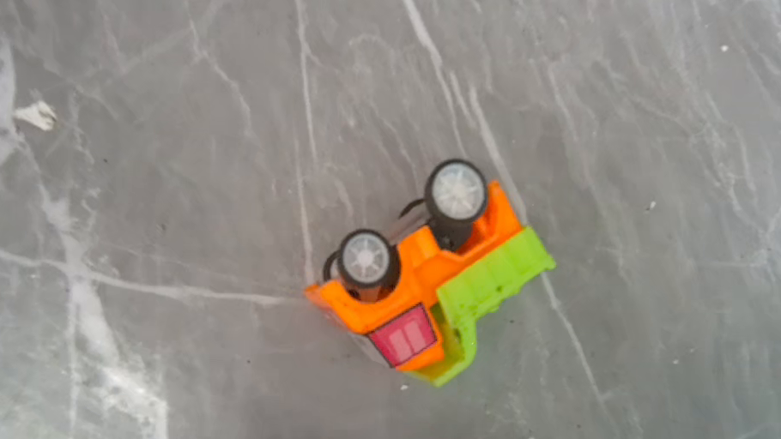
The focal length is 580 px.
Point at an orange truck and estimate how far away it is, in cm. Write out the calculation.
Pixel: (426, 275)
Edges: (365, 345), (505, 194)
Apparent span = √((505 − 365)² + (345 − 194)²) = 206 px
Physical span ≈ 4.3 cm
Distance from the camera = focal length × physical span / apparent span = 580 × 4.3 / 206 = 12.1 cm
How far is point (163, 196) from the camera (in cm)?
13.3
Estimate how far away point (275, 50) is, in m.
0.141
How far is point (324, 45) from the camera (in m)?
0.144
